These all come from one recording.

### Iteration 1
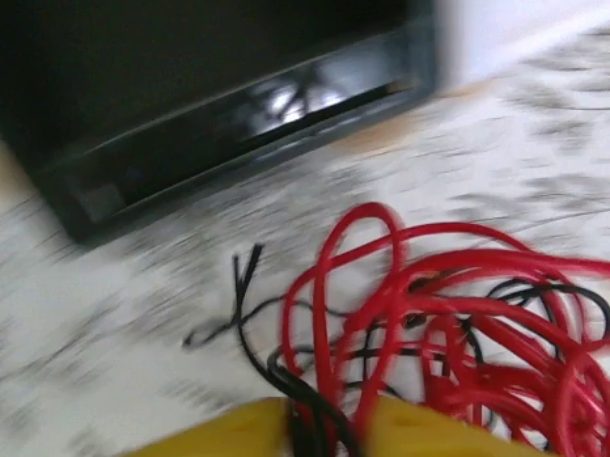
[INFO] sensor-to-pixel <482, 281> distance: 16.2 cm

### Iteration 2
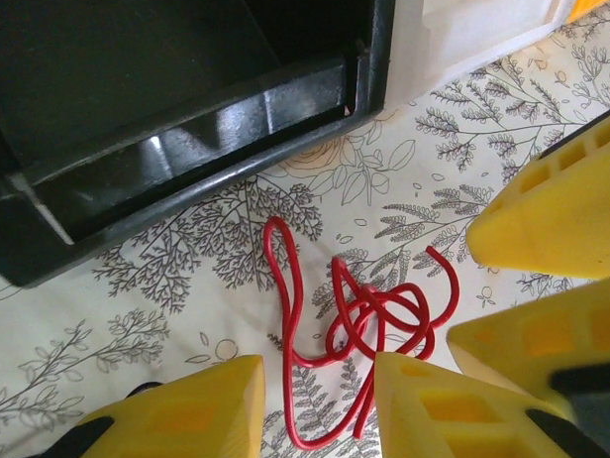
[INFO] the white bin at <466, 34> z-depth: 14.2 cm
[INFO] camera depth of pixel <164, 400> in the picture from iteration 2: 7.1 cm
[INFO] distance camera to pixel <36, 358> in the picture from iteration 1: 15.0 cm
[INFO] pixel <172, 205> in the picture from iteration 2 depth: 10.5 cm
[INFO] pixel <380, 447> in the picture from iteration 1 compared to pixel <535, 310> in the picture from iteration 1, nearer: pixel <380, 447> in the picture from iteration 1
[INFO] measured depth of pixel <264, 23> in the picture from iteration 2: 15.5 cm
